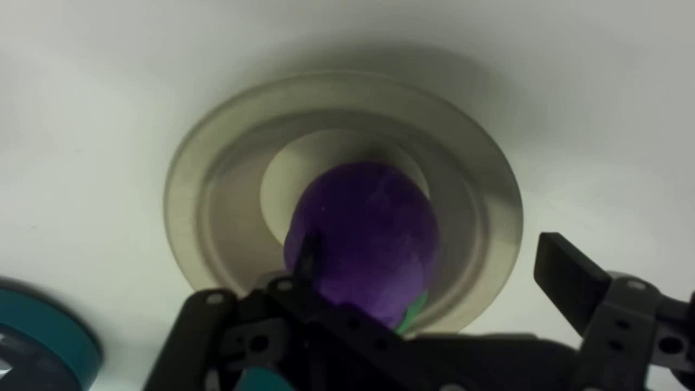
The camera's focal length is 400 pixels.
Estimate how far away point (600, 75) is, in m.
0.17
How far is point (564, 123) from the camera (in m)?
0.18
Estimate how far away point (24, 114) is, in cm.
19.5
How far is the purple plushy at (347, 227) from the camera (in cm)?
16.6
